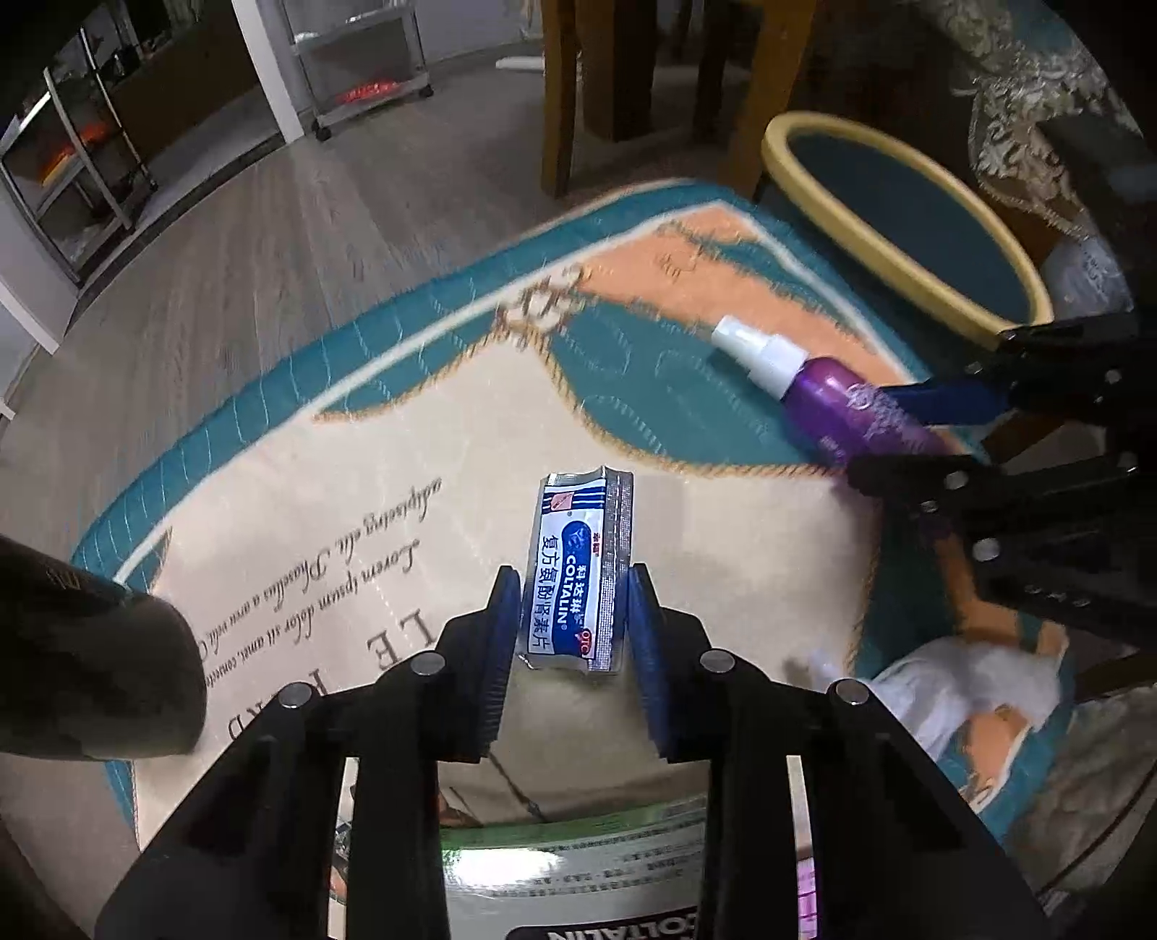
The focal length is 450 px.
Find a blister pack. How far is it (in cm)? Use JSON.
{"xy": [579, 572], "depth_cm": 11.8}
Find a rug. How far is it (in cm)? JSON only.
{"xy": [406, 463], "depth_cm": 16.5}
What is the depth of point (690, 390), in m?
0.173
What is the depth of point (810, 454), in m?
0.161
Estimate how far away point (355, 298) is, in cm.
52.4
